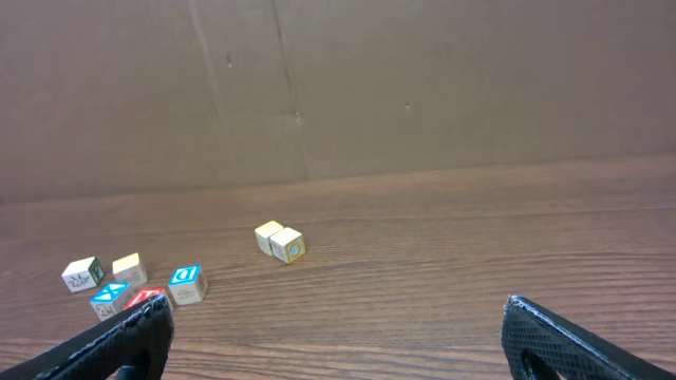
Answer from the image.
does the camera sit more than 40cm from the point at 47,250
yes
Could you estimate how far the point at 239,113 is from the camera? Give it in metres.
Approximately 0.63m.
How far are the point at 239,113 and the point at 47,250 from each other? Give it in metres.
Roughly 0.39m in a straight line.
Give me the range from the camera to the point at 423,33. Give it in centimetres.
I'd say 53cm.
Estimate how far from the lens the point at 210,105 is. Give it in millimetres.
Approximately 629mm.
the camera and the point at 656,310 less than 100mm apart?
no
